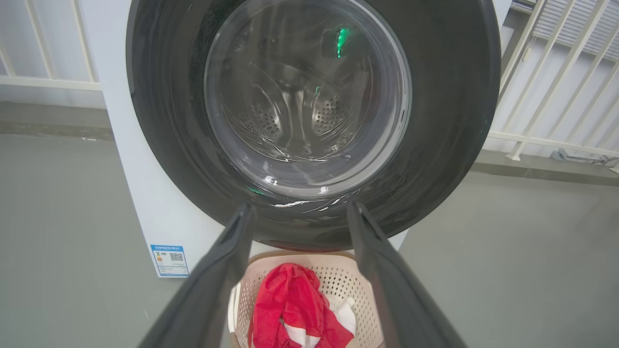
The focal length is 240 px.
Question: Is the spot at pixel <263, 52> less than 7 in from the camera?
Answer: No

Question: Is the spot at pixel <328, 225> less than 40 in from the camera?
Answer: Yes

Question: Is the spot at pixel <255, 280> less than 30 in from the camera?
Answer: Yes

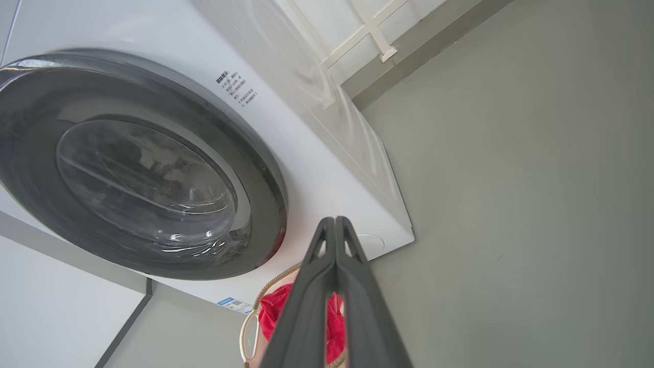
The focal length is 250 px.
Question: Is the spot at pixel <103, 91> less than 21 in from the camera?
Answer: Yes

Question: Is the spot at pixel <465, 319> less than 8 in from the camera?
Answer: No

Question: Is the spot at pixel <242, 350> less than 10 in from the camera?
Answer: No

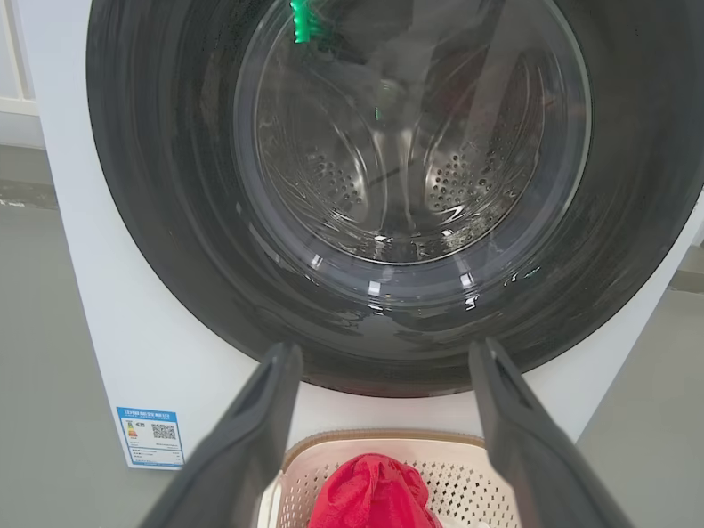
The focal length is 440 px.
Question: Is the spot at pixel <106, 229> less than 30 in from the camera?
Answer: Yes

Question: Is the spot at pixel <538, 242> less than 27 in from the camera?
Answer: Yes

Question: Is the spot at pixel <321, 12> less than 20 in from the camera?
Answer: Yes

